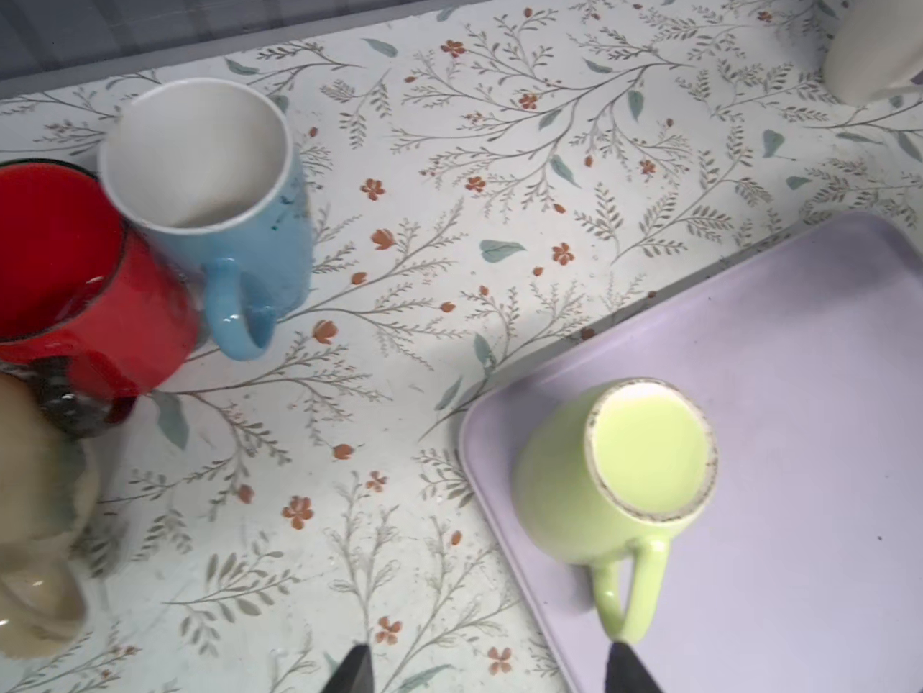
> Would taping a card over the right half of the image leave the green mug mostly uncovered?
No.
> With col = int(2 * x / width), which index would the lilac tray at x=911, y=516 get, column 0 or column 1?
Column 1.
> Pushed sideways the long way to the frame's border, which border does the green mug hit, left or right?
Left.
